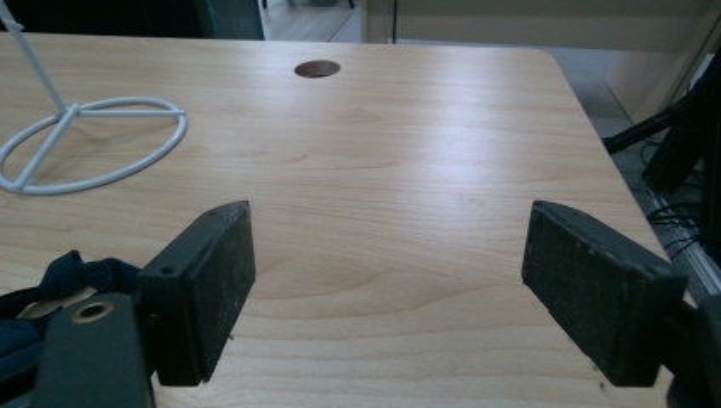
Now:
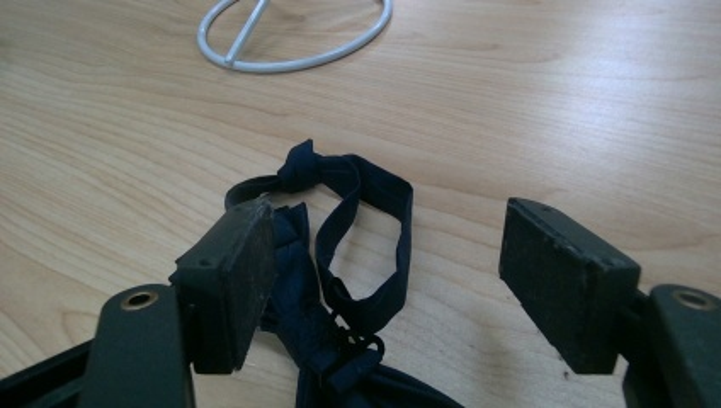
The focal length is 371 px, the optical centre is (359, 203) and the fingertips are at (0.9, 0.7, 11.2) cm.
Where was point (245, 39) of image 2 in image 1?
[38, 164]
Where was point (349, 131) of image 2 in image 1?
[127, 237]
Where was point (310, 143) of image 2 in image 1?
[73, 254]
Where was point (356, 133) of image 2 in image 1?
[133, 238]
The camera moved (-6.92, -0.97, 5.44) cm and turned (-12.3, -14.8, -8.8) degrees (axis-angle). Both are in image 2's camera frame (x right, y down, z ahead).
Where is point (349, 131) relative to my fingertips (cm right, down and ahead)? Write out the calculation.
In image 1: (127, 237)
Lens distortion: small
With the camera's turn undone = (127, 237) rotated by (12.3, 14.8, 8.8) degrees = (246, 132)
Parallax in x = 246 - 349 = -103 px
Pixels from centre = 246 - 359 = -113 px
Depth = (focal length × move right - pixels from centre × move ahead) / parallax = (371 × (-6.92) - (-113) × 5.44) / (-103) = (-2567.32 - (-614.72)) / (-103) = -1952.6 / (-103) = 19.0 cm
Right of the camera = (x - centre x) × depth / focal length = (349 - 359) × 19.0 / 371 = -0.5 cm
Down from the camera = (y - centre y) × depth / focal length = (131 - 203) × 19.0 / 371 = -3.7 cm
From the fingertips = (right, down, depth) - fingertips = (-0.5, -3.7, 19.0) - (0.9, 0.7, 11.2) = (-1.4, -4.4, 7.8) cm
Would the fingertips close on that exact spot? no
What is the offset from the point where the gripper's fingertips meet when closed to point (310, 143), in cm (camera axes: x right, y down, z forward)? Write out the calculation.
In image 1: (73, 254)
Lens distortion: small
With the camera's turn undone = (73, 254) rotated by (12.3, 14.8, 8.8) degrees = (204, 141)
Parallax in x = 204 - 310 = -106 px
Pixels from centre = 204 - 359 = -155 px
Depth = (focal length × move right - pixels from centre × move ahead) / parallax = (371 × (-6.92) - (-155) × 5.44) / (-106) = (-2567.32 - (-843.2)) / (-106) = -1724.12 / (-106) = 16.3 cm
Right of the camera = (x - centre x) × depth / focal length = (310 - 359) × 16.3 / 371 = -2.2 cm
Down from the camera = (y - centre y) × depth / focal length = (143 - 203) × 16.3 / 371 = -2.6 cm
From the fingertips = (right, down, depth) - fingertips = (-2.2, -2.6, 16.3) - (0.9, 0.7, 11.2) = (-3.1, -3.3, 5.1) cm
Would the fingertips close on that exact spot? no
